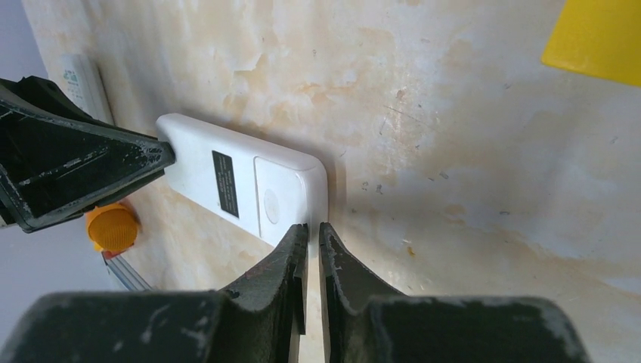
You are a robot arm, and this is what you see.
Question: How far back from the spot at x=413, y=145 is the spot at x=224, y=107 along the optical axis (centimeters)?
Answer: 7.0 centimetres

Question: The spot at x=315, y=197: how much farther than the spot at x=596, y=265 (centimeters)?
Answer: 5.3 centimetres

Question: What depth would a depth sensor at the camera report for the spot at x=565, y=101 (centimeters)?
Answer: 8.4 centimetres

